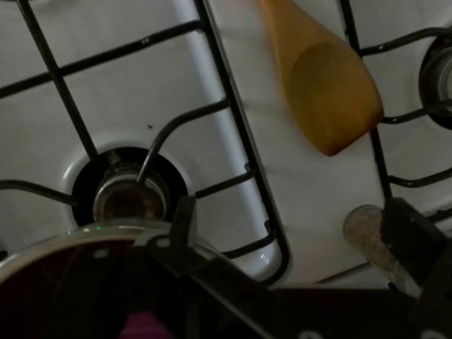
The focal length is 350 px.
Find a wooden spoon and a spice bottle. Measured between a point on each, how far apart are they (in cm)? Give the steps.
Wooden spoon: at (328, 94), depth ≈ 27.2 cm
Spice bottle: at (364, 235), depth ≈ 28.2 cm
Difference in the image plane ≈ 11.7 cm
Depth difference = 28.2 − 27.2 = 1.0 cm
Total distance = √(difference in the image plane² + depth difference²) = √(11.7² + 1.0²) = 11.7 cm
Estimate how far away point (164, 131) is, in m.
0.247
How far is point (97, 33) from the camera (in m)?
0.270
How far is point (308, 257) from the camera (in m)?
0.318
